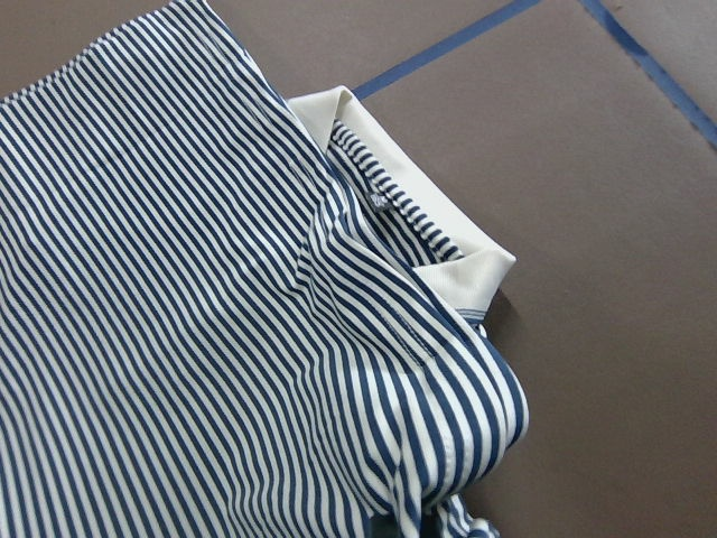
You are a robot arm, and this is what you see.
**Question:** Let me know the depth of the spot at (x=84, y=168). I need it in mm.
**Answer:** 327 millimeters.

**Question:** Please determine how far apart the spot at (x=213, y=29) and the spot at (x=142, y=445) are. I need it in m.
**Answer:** 0.263 meters.

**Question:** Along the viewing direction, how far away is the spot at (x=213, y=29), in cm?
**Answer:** 34.5 centimeters.

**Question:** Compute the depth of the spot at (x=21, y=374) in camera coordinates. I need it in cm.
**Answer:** 29.8 centimeters.

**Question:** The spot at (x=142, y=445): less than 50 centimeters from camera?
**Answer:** Yes.

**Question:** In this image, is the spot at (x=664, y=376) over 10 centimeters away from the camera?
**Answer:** Yes.

